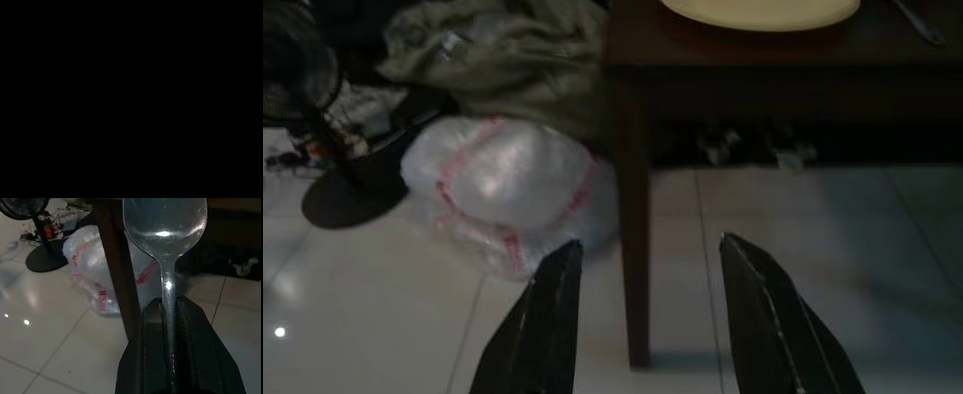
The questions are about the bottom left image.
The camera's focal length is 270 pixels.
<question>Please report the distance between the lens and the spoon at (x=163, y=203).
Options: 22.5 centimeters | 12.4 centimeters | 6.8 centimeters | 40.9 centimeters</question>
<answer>12.4 centimeters</answer>
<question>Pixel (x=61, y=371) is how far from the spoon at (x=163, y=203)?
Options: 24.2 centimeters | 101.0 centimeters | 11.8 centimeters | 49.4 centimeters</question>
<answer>101.0 centimeters</answer>
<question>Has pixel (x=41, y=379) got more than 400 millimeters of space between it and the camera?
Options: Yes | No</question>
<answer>Yes</answer>
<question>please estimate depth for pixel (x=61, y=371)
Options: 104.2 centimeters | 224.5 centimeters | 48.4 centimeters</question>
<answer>104.2 centimeters</answer>
